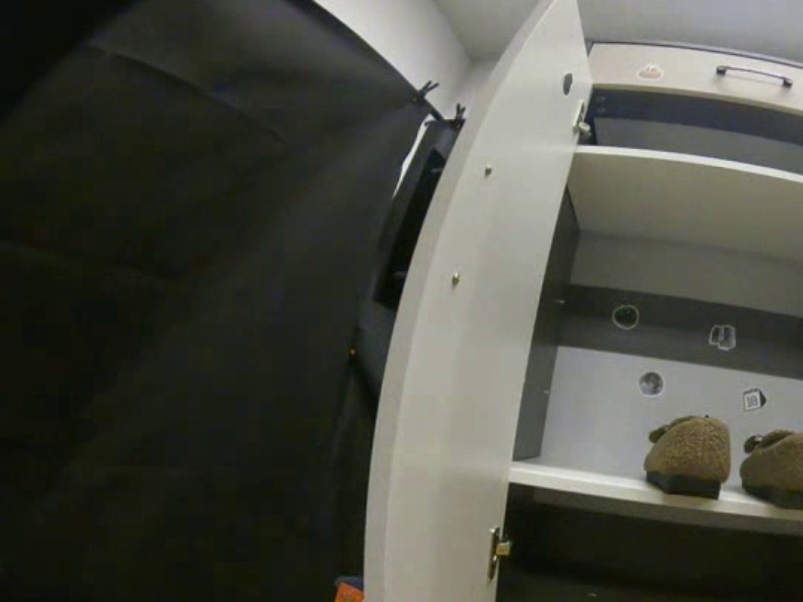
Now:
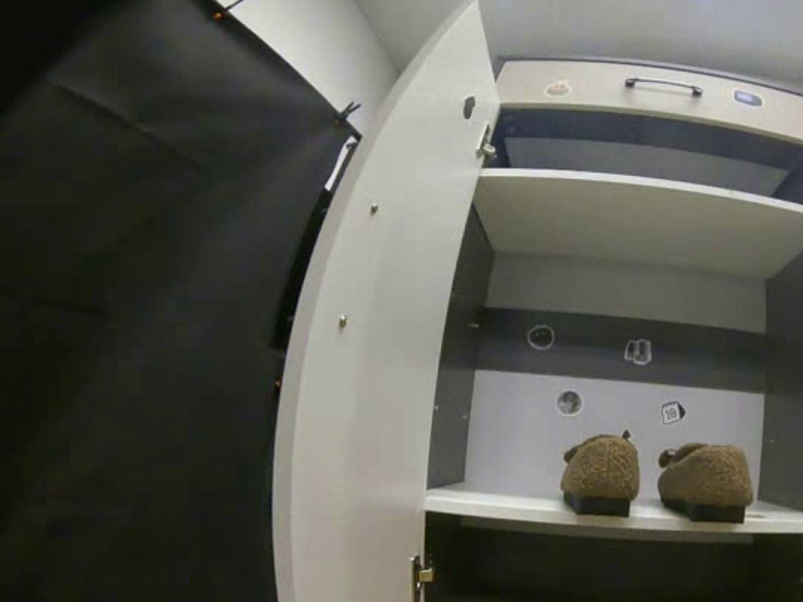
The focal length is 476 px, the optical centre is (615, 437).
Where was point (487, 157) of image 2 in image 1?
[582, 134]
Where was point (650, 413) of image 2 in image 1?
[731, 399]
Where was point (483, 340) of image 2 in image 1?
[567, 317]
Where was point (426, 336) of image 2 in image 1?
[521, 307]
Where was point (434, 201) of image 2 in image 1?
[533, 174]
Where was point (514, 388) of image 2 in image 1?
[597, 366]
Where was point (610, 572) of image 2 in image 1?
[682, 557]
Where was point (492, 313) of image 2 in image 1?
[576, 291]
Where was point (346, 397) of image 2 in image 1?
[450, 360]
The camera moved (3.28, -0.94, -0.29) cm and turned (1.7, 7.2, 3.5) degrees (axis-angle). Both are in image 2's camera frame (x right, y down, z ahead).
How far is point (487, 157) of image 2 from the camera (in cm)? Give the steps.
Same point in image 1: (582, 134)
Lens distortion: too large to triangulate
Depth: about 50.8 cm
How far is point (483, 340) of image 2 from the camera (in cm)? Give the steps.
Same point in image 1: (567, 317)
Lens distortion: too large to triangulate
Depth: about 75.5 cm
